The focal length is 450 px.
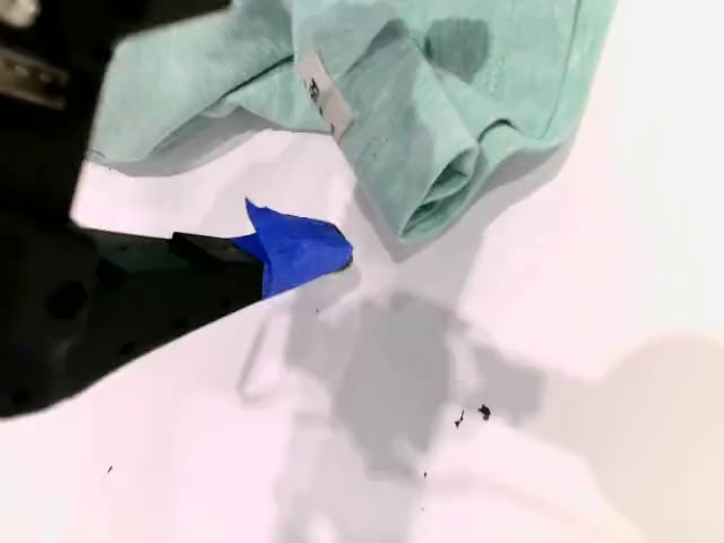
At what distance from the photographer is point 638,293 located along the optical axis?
7.8cm

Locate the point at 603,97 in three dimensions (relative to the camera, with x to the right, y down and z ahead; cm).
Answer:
(4.5, -3.4, 8.3)

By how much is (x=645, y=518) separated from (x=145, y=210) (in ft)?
0.645

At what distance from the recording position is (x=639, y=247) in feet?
0.258

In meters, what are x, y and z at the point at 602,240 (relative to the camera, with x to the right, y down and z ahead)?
(0.044, -0.007, 0.082)

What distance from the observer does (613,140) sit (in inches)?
3.22

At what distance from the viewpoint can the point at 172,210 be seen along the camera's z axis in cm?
17.9

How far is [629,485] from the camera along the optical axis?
77 millimetres

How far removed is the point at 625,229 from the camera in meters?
0.080

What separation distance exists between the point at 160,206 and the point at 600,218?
16.5cm

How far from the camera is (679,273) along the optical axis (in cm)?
7.5

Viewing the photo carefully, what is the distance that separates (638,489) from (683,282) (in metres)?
0.036

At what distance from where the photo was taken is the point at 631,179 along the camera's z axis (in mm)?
80

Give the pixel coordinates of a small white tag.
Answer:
(322, 95)

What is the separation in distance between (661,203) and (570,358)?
3.2 cm

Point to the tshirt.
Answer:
(453, 102)
